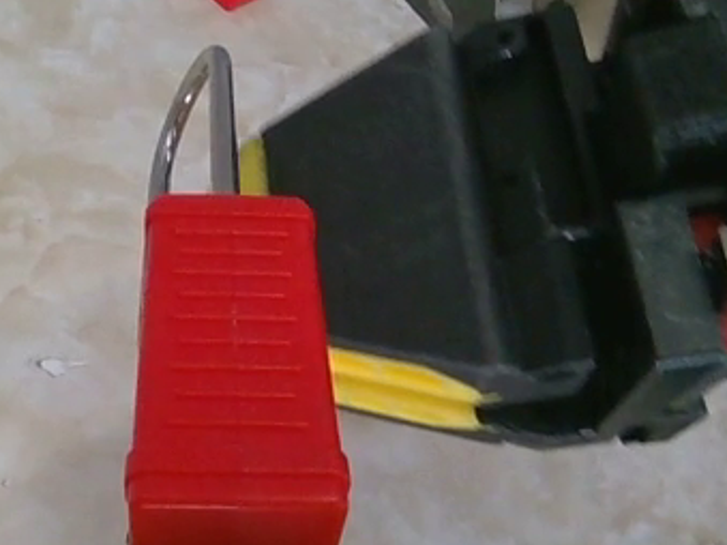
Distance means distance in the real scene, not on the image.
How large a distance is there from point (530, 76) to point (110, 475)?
0.168m

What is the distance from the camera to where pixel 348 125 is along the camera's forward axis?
0.142 metres

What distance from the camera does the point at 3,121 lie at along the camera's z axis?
301 millimetres

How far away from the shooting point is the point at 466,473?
335mm

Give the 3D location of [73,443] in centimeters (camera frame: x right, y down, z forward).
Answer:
(-8.6, 5.1, 24.1)

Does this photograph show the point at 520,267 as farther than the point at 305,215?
Yes

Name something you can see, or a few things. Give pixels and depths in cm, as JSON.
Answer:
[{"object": "ribbed red plastic padlock", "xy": [228, 374], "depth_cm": 8.1}]

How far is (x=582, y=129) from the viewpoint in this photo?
139 millimetres

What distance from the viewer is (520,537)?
0.331m

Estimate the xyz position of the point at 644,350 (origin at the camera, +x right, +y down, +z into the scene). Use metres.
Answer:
(0.037, 0.011, 0.119)

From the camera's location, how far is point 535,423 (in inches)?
6.30

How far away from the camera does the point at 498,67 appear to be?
147 millimetres

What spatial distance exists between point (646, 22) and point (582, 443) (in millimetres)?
76

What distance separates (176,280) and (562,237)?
67mm

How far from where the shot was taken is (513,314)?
5.19 inches

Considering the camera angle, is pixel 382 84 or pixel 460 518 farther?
pixel 460 518

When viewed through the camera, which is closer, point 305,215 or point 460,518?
point 305,215

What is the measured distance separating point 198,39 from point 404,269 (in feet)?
1.024
